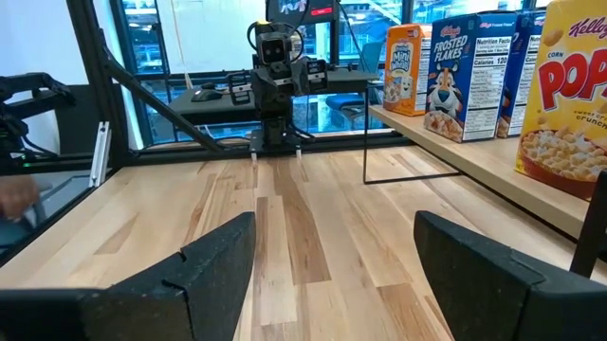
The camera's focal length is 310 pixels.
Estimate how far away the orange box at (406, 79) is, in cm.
42.4
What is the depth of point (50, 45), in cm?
286.0
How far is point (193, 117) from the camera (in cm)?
106.7
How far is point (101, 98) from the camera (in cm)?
64.8
